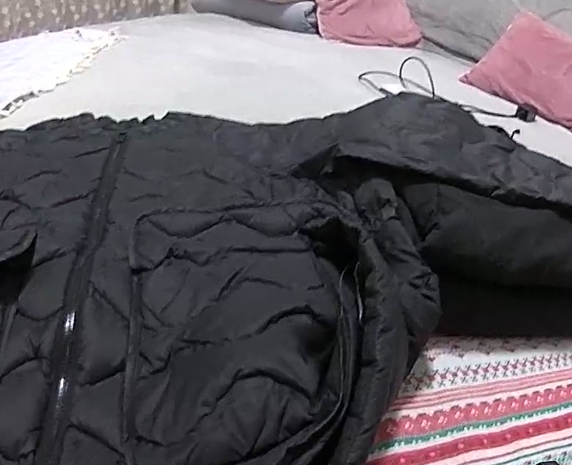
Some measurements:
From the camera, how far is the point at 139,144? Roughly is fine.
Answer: Approximately 0.6m
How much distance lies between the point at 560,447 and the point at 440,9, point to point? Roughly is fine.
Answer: Approximately 1.9m
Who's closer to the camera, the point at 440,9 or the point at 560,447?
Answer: The point at 560,447
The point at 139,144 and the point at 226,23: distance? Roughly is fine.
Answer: Approximately 1.3m
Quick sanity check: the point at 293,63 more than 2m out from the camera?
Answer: No
